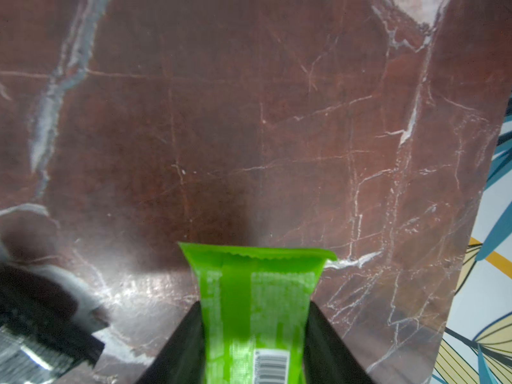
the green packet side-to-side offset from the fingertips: Right: 0.1 cm
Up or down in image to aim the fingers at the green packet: Up
